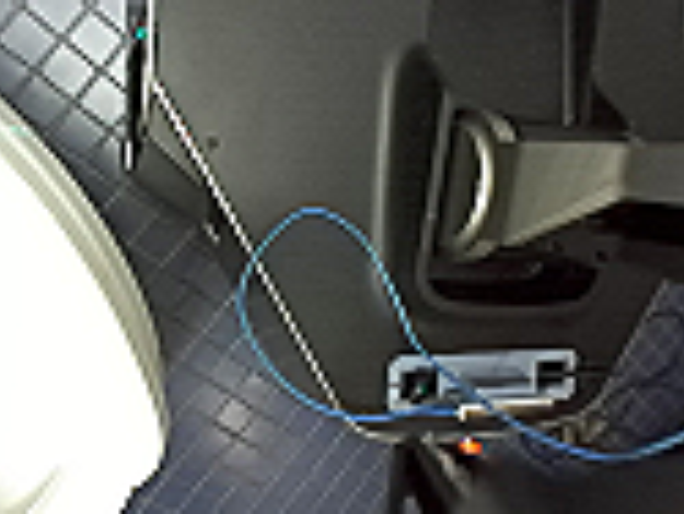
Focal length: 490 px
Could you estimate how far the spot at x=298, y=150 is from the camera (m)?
Its depth is about 0.39 m.
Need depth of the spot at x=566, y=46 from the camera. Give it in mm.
Somewhere near 517 mm.
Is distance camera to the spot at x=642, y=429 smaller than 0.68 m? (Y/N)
N
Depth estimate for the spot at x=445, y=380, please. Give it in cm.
It's roughly 45 cm from the lens.
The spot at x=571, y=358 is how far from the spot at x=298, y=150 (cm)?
It's about 36 cm.
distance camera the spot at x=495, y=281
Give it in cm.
It's about 51 cm away.
